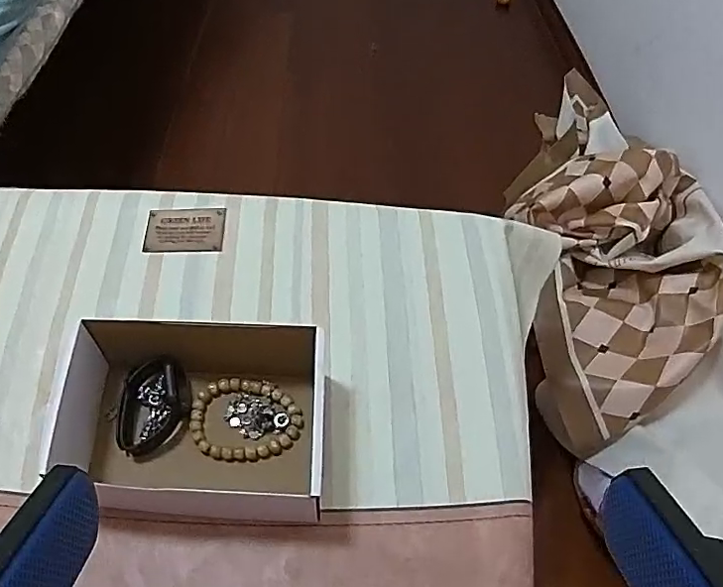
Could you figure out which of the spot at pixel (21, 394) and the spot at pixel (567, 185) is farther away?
Of the spot at pixel (21, 394) and the spot at pixel (567, 185), the more remote from the camera is the spot at pixel (567, 185).
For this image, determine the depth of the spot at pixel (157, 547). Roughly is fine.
The depth of the spot at pixel (157, 547) is 38 cm.
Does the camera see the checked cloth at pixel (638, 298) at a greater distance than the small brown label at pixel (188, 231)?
yes
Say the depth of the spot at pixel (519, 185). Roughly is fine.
The estimated depth of the spot at pixel (519, 185) from the camera is 101 cm.
